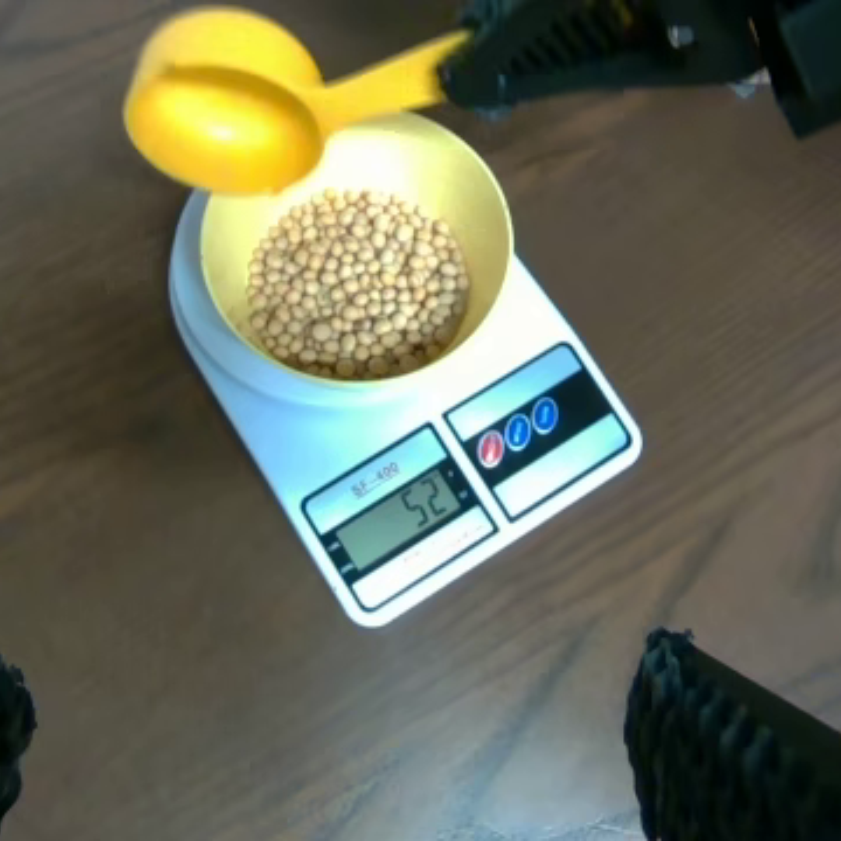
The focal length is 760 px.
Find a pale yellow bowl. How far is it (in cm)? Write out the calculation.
Location: (400, 155)
Endpoints: (233, 328), (501, 191)
Apparent span = √((501 - 233)² + (328 - 191)²) = 301 px
Physical span ≈ 11.9 cm
Depth = focal length × physical span / apparent span = 760 × 11.9 / 301 = 30.0 cm
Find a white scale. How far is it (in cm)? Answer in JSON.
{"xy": [421, 470], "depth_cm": 32.6}
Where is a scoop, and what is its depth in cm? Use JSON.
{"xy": [234, 113], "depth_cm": 23.8}
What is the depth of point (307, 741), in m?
0.315
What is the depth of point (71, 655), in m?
0.326
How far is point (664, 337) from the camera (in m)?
0.363
